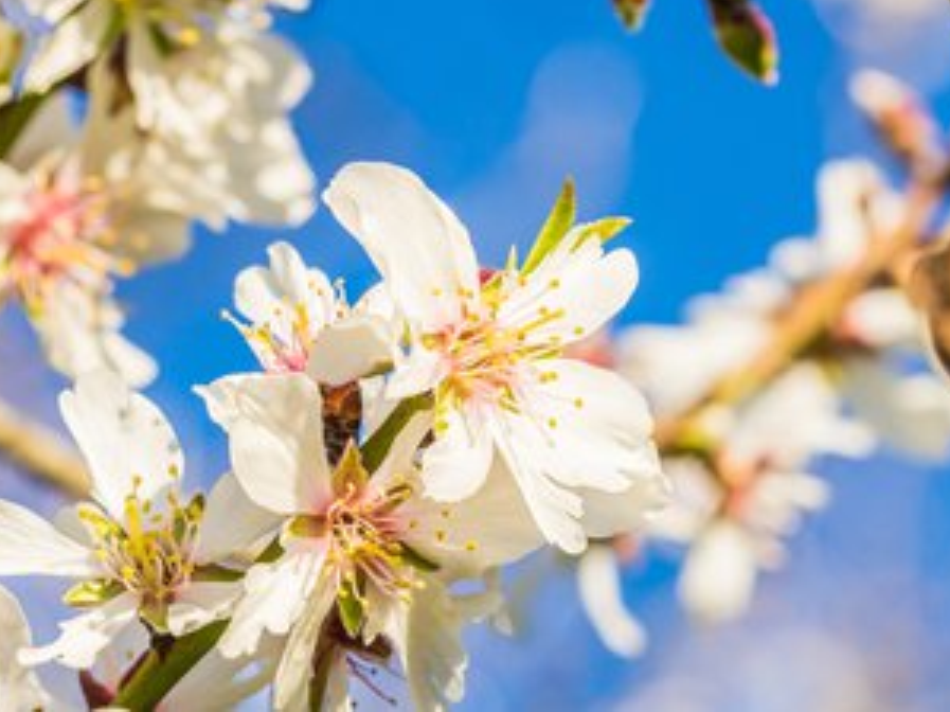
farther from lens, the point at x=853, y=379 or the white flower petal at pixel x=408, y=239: point at x=853, y=379
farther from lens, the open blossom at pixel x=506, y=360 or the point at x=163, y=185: point at x=163, y=185
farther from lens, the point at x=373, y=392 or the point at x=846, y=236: point at x=846, y=236
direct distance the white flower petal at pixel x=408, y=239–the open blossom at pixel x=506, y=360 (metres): 0.016
